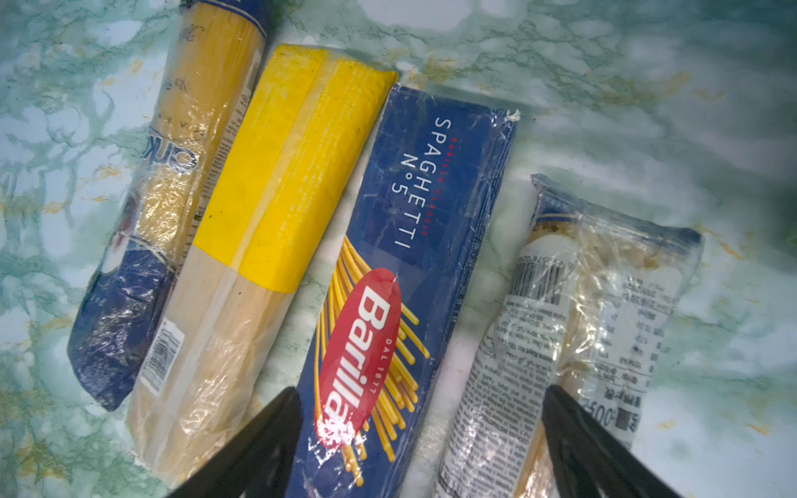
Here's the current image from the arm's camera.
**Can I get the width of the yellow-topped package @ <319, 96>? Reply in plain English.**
Width-wise, the yellow-topped package @ <319, 96> comes in at 7.1 cm.

